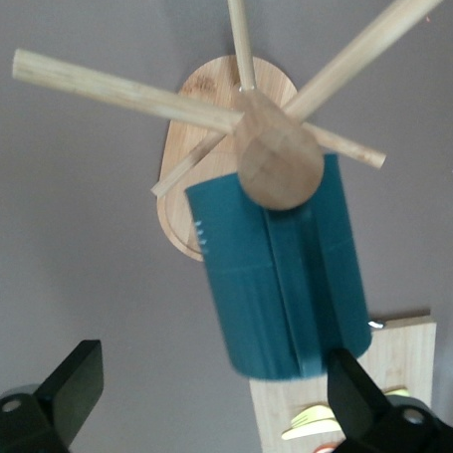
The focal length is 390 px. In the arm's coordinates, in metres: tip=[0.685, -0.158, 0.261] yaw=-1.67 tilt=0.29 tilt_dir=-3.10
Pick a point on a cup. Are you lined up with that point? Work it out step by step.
Cup: pixel (276, 274)
Spot straight below the gripper: (218, 186)
Offset right in the image ~ 0.025 m
Offset up in the image ~ 0.045 m, after correcting for the viewing angle (in raw pixels, the point is below the landing spot)
Image right, in the arm's axes = (cos(yaw), sin(yaw)) = (cos(-1.67), sin(-1.67)) = (-0.099, -0.995)
Image up, in the arm's axes = (-sin(yaw), cos(yaw)) = (0.995, -0.099)
Move = offset right * image right + offset up * image up = 0.025 * (-0.099, -0.995) + 0.045 * (0.995, -0.099) = (0.042, -0.029) m
Goal = tip + move = (0.685, -0.158) + (0.042, -0.029) = (0.727, -0.187) m
Length of the move = sqrt(0.042**2 + (-0.029)**2) = 0.051 m
Lined up (within 0.02 m)? 0.051 >= 0.02, so no
